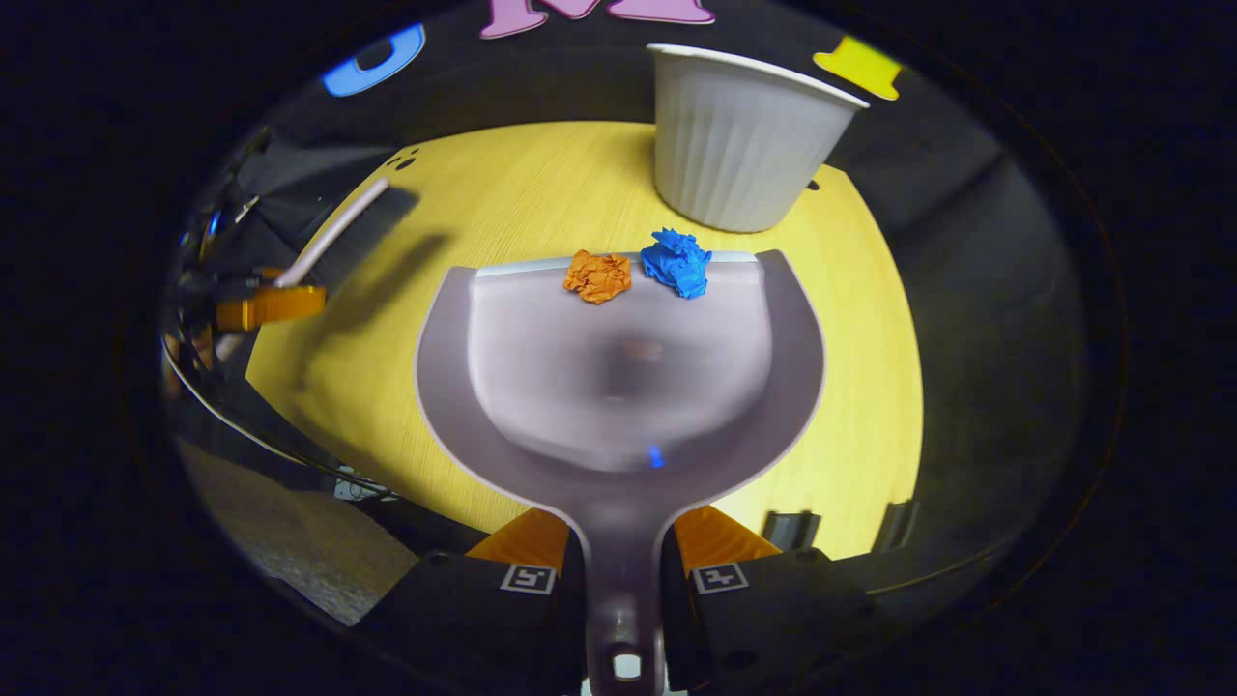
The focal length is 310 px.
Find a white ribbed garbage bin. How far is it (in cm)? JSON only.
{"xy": [739, 145], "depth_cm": 16.4}
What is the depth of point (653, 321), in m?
0.176
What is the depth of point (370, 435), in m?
0.209
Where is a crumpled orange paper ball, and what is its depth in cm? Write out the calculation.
Pixel: (598, 275)
Endpoints: (566, 274), (631, 282)
Apparent size = √((631 − 566)² + (282 − 274)²) = 65 px
Real size ≈ 3.9 cm
Distance = focal length × real size / apparent size = 310 × 3.9 / 65 = 18.6 cm
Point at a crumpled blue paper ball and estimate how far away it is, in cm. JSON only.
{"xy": [677, 261], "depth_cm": 16.6}
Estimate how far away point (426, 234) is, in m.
0.290
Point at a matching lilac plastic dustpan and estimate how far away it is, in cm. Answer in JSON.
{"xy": [618, 387], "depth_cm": 17.1}
